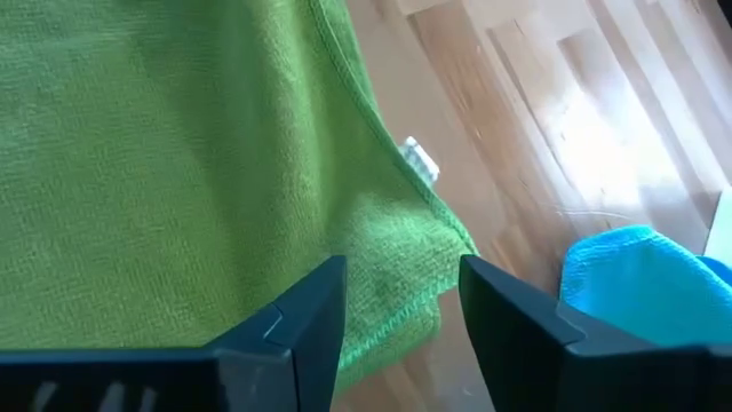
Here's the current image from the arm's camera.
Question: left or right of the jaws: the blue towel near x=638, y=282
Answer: Right.

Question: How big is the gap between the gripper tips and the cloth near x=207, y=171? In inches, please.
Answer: Approximately 3in.

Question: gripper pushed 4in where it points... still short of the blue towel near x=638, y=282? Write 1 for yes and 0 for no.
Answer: 0

